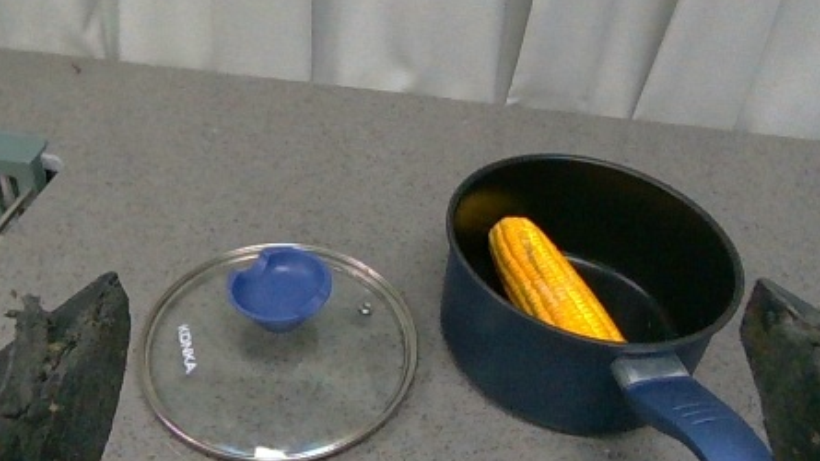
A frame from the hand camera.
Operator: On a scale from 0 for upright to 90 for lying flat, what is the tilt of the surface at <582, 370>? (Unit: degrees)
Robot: 7
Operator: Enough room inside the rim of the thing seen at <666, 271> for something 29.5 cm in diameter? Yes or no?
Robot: no
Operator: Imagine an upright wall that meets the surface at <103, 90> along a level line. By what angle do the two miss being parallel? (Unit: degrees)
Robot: 90
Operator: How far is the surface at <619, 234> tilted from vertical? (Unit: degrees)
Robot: 1
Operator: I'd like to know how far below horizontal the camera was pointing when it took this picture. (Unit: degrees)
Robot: 39
